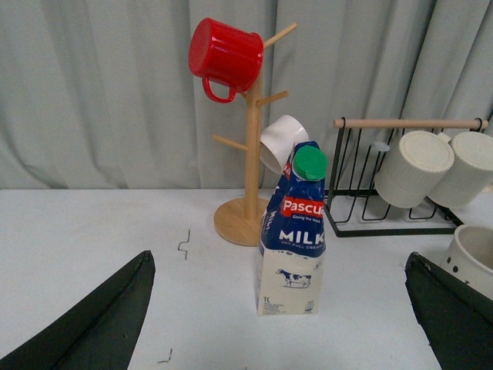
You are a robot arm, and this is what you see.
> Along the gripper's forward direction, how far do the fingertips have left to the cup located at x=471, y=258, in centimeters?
18.4 cm along the approach axis.
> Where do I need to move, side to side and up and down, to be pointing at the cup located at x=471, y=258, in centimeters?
Approximately 24.9 cm right and 17.2 cm down.
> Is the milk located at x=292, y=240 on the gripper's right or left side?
Right.
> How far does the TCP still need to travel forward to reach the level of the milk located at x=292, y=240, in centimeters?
15.7 cm.
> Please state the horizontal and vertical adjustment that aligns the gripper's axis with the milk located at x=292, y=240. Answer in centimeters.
Go 3.6 cm right and 12.2 cm down.
